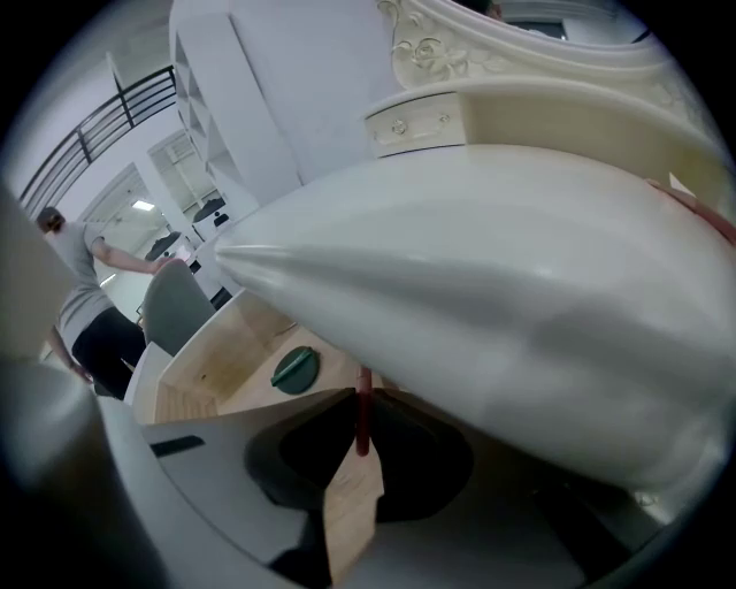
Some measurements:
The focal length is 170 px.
Q1. Estimate depth: the dark green disc at (296, 369). [m] Digits only.
A1. 0.17

Q2. Camera-to-thin red stick at (361, 428) range, in m? Digits only.
A2. 0.10

Q3. what is distance of the open drawer at (207, 374) to the camera
[m] Digits only.
A3. 0.17

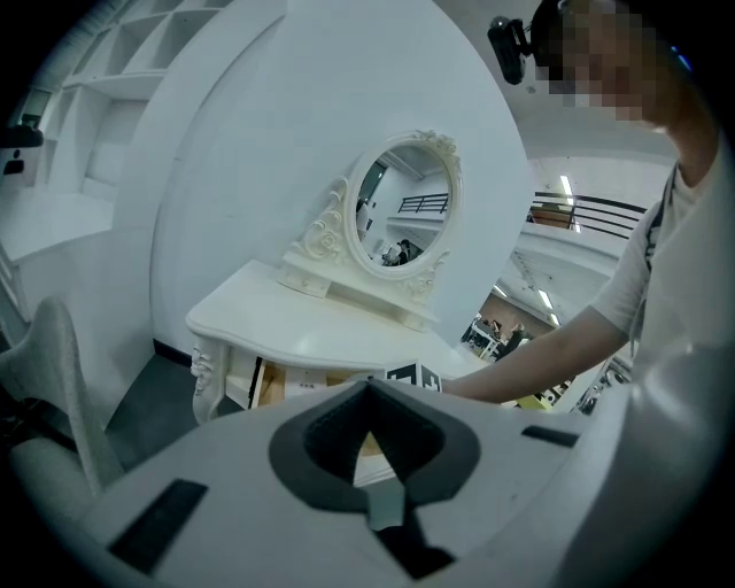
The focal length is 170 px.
Q4. Estimate depth: the table at (309, 326). [m] Digits only.
A4. 0.42

Q5. Camera-to-drawer at (276, 386) range, in m? Digits only.
A5. 0.37

Q6. what is distance of the surface at (285, 233) to the camera
[m] Digits only.
A6. 0.63

